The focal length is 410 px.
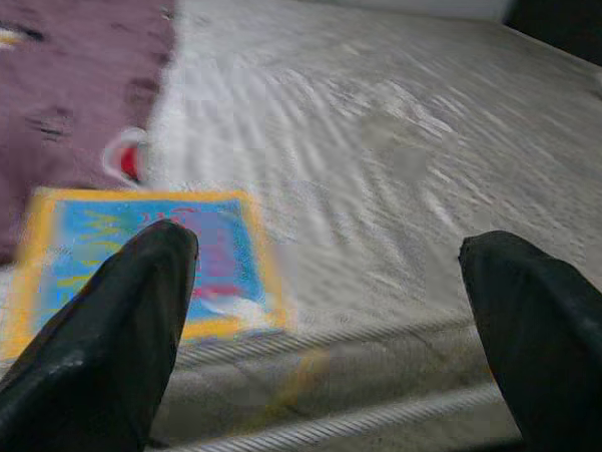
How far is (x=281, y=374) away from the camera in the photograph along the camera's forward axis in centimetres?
29.8

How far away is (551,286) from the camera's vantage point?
70mm

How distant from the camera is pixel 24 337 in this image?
10.32 inches

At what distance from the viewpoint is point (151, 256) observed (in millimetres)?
76

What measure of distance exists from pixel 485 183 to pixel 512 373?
0.52m

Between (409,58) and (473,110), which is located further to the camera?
(409,58)

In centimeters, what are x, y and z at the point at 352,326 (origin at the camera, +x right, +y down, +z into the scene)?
(4.1, 8.0, 32.5)

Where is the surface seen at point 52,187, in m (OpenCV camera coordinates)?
(-0.220, -0.034, 0.359)

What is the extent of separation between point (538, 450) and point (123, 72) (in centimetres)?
64.4

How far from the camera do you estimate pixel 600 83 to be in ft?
3.27

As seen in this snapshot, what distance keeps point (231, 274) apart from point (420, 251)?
0.633ft

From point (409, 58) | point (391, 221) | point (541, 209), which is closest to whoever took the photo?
point (391, 221)

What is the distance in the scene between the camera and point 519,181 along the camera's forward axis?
56.5 centimetres

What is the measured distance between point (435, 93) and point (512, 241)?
800mm

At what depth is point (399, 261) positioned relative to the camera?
1.297 feet

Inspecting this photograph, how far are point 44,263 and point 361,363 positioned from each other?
253mm

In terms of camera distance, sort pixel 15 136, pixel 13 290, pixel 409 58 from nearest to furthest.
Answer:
pixel 13 290 → pixel 15 136 → pixel 409 58

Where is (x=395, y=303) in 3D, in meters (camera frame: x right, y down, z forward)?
(0.082, 0.067, 0.352)

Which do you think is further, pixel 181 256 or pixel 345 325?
pixel 345 325

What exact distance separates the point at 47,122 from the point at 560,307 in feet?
1.66

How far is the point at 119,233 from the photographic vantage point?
0.34m

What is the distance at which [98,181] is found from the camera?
383 mm
